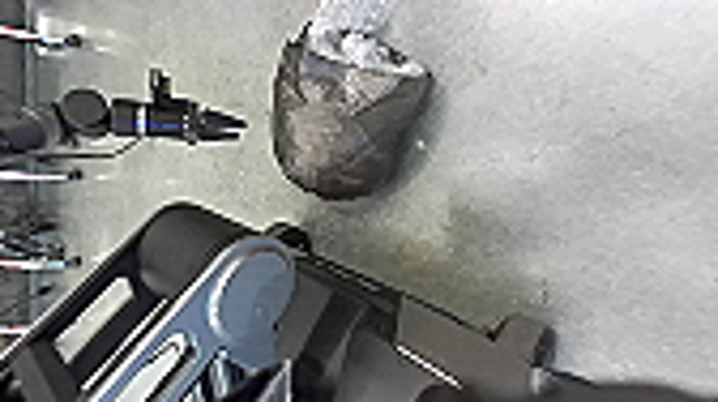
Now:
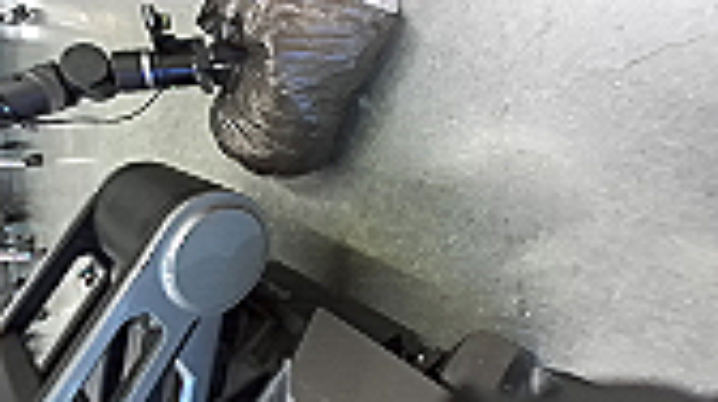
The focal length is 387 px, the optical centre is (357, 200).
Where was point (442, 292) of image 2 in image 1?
[484, 289]
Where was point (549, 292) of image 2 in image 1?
[565, 286]
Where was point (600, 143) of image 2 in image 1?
[600, 183]
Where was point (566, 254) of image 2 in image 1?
[577, 259]
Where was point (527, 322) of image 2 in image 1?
[549, 308]
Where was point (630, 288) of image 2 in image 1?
[622, 282]
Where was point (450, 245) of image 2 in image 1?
[491, 253]
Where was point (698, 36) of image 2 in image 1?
[662, 119]
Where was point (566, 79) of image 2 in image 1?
[577, 140]
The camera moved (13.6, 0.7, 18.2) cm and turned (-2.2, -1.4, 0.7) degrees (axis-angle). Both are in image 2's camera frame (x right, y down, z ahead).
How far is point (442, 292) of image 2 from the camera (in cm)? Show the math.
In image 1: (484, 289)
Lens distortion: small
Without the rotation = (484, 289) rotated by (2.2, 1.4, -0.7) degrees = (494, 273)
Parallax in x = 494 - 442 = 52 px
Pixels from centre = 494 - 357 = 137 px
Depth = (focal length * move right - pixels from centre * move ahead) / parallax = (387 * 13.6 - 137 * 18.2) / 52 = (5263.2 - 2493.4) / 52 = 2769.8 / 52 = 53.3 cm
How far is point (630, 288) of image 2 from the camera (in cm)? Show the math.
In image 1: (622, 282)
Lens distortion: small
Without the rotation = (622, 282) rotated by (2.2, 1.4, -0.7) degrees = (635, 265)
Parallax in y = 265 - 288 = -23 px
Pixels from centre = 265 - 200 = 65 px
Depth = (focal length * move down - pixels from centre * move ahead) / parallax = (387 * 0.7 - 65 * 18.2) / (-23) = (270.9 - 1183) / (-23) = -912.1 / (-23) = 39.7 cm
